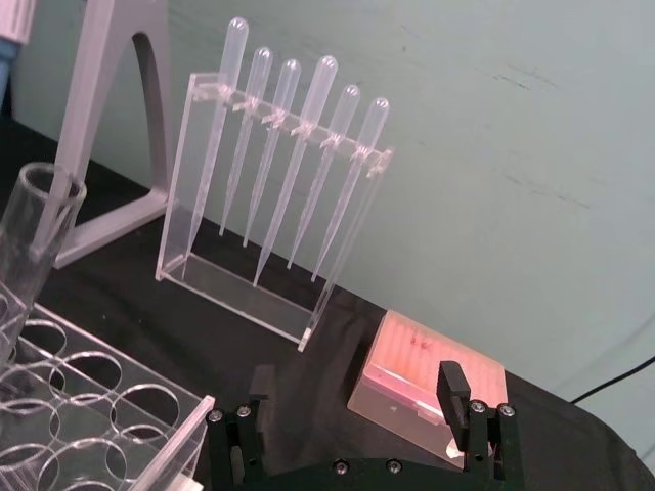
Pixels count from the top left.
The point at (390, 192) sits 28.3 inches from the camera.
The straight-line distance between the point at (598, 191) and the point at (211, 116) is 23.8 inches.
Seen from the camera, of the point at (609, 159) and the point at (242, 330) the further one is the point at (609, 159).
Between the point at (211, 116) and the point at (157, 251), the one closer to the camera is the point at (211, 116).
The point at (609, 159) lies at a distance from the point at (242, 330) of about 23.6 inches.
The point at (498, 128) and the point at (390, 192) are 7.9 inches apart.
